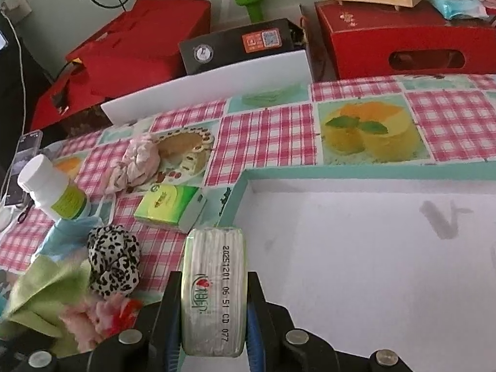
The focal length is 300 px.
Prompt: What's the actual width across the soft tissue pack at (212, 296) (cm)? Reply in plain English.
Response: The width across the soft tissue pack at (212, 296) works out to 2.3 centimetres.

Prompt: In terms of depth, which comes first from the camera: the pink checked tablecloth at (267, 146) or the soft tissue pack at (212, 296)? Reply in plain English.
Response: Depth-wise, of the pink checked tablecloth at (267, 146) and the soft tissue pack at (212, 296), the nearer is the soft tissue pack.

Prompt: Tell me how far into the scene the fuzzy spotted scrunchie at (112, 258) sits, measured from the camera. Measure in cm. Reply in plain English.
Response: Along the camera's viewing axis, the fuzzy spotted scrunchie at (112, 258) is 25.2 centimetres out.

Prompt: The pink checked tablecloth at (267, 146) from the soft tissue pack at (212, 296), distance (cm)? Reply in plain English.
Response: From the pink checked tablecloth at (267, 146) to the soft tissue pack at (212, 296) it is 25.8 centimetres.

